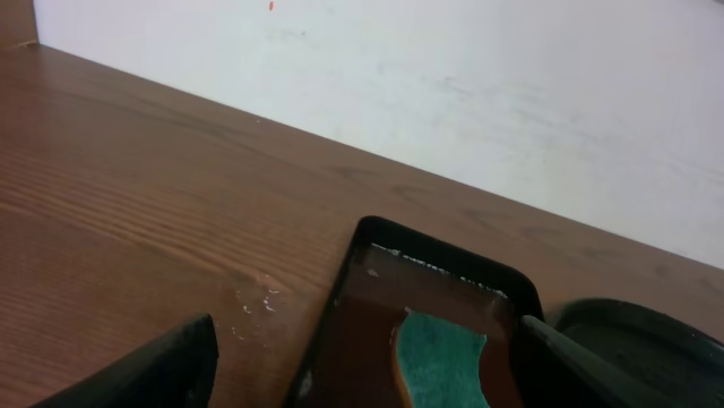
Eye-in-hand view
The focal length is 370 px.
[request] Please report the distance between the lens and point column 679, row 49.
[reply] 500 millimetres
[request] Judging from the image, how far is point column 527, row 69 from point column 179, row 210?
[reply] 490 millimetres
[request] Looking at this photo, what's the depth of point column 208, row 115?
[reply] 535 millimetres
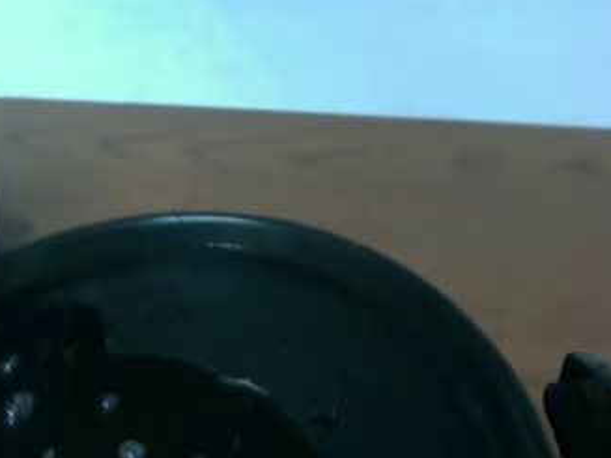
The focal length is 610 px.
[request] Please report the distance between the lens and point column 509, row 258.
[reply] 413 millimetres
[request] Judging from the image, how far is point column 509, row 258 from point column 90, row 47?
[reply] 470 millimetres
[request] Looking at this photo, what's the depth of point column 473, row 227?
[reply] 444 millimetres
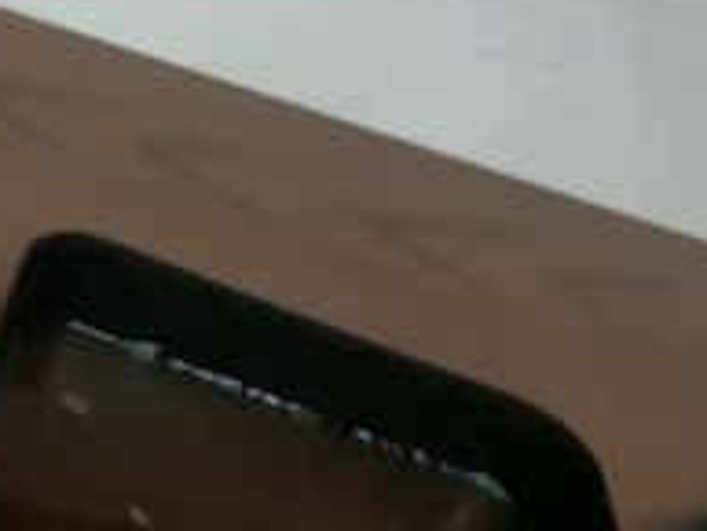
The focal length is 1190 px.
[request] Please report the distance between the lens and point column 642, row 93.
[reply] 656 millimetres
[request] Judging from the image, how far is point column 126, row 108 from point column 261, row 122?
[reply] 76 millimetres
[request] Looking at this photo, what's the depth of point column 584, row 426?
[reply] 491 millimetres
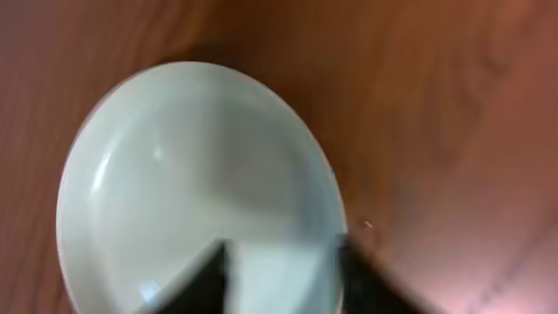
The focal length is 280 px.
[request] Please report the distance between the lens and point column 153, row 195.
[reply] 186 millimetres
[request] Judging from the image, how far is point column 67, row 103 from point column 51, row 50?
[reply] 49 millimetres
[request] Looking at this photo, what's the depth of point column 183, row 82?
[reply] 171 millimetres
